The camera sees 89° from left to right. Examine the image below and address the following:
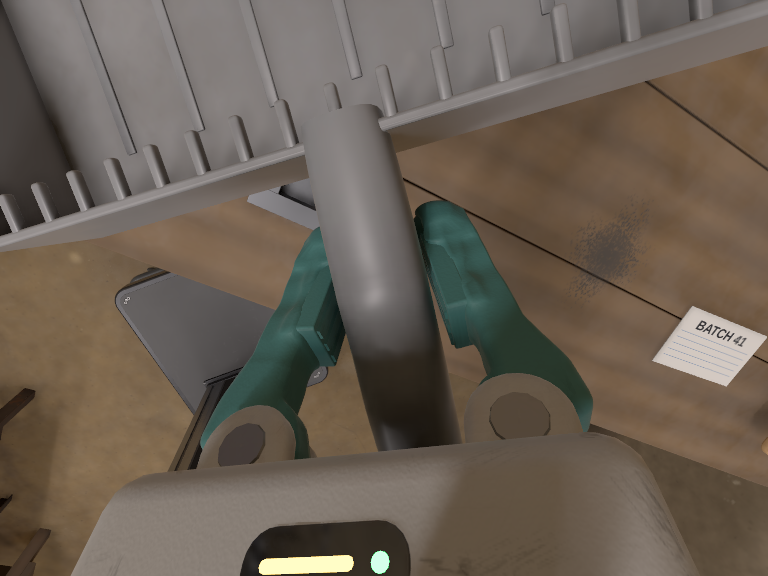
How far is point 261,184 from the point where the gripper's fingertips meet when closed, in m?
0.04

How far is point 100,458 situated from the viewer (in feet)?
4.60

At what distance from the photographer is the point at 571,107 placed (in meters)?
0.34

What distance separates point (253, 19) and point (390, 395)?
12.7 centimetres

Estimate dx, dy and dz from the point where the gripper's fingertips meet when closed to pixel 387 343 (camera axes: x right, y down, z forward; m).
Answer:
(-0.001, 0.027, -0.030)

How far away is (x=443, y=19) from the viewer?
4.66 inches

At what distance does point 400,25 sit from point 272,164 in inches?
2.65

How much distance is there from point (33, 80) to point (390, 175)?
154mm

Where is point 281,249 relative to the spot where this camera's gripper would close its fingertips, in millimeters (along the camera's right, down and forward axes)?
(-95, -21, 233)

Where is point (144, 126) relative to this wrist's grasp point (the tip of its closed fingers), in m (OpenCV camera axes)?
(-0.090, -0.046, 0.021)

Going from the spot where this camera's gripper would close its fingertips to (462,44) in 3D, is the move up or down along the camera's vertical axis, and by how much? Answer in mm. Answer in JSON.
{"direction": "up", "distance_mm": 61}

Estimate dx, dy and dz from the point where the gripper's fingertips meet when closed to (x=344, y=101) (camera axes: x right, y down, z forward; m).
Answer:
(-0.015, -0.048, 0.008)

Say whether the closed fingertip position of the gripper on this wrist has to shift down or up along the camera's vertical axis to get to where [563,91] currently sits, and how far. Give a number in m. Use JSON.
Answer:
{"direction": "up", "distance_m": 0.035}

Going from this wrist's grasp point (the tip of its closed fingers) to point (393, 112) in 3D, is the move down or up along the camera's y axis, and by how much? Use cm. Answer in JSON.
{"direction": "up", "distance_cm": 2.5}

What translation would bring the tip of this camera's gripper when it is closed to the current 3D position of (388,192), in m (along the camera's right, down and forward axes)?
(0.000, -0.007, -0.034)

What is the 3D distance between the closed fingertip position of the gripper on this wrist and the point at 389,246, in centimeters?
3.4

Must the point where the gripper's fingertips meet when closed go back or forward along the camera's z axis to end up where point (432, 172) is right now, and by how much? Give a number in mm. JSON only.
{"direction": "forward", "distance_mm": 223}

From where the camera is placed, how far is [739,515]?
1.09 meters

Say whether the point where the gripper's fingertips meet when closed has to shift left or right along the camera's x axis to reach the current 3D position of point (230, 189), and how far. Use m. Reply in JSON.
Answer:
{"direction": "left", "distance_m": 0.048}

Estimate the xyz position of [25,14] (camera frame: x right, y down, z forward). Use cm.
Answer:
(-12.9, -9.9, 14.0)
